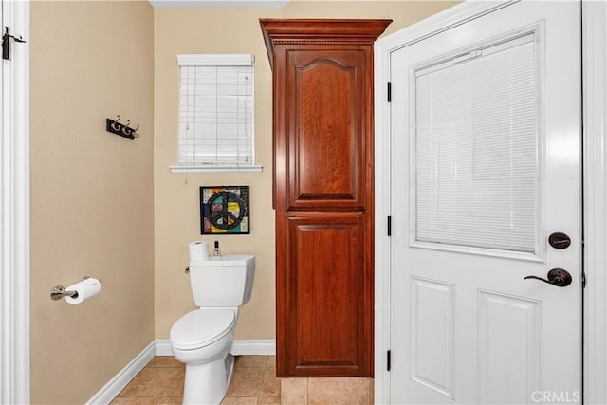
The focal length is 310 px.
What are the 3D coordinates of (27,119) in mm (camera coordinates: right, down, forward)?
(-1154, -350, 1296)

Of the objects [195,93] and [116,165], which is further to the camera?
[195,93]

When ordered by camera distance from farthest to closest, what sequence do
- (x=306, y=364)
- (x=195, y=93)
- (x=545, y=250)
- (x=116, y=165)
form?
1. (x=195, y=93)
2. (x=116, y=165)
3. (x=306, y=364)
4. (x=545, y=250)

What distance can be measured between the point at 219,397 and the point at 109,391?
660 mm

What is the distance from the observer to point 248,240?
2418 mm

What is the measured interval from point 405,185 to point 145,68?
205 cm

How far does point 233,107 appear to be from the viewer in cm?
241

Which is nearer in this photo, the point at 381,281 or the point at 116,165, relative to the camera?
the point at 381,281

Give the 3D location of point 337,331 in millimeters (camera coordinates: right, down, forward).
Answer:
(179, 687, 1646)

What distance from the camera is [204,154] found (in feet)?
7.88

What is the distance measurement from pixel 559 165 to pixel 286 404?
171cm

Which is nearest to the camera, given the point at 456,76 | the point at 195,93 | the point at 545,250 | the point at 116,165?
the point at 545,250

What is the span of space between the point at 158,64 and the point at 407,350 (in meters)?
2.61

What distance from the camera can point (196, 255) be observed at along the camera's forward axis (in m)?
2.14

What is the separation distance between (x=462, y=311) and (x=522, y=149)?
733mm

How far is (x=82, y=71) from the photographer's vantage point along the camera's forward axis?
166cm

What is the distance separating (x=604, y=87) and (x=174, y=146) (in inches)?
96.9

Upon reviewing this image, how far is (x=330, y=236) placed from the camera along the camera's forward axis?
64.5 inches

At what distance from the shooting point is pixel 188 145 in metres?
2.41

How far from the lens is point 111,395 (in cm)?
186

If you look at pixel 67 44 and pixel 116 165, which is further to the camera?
pixel 116 165

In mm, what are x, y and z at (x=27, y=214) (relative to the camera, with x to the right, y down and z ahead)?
(-1151, 51, 1288)

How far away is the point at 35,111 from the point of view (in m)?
1.36
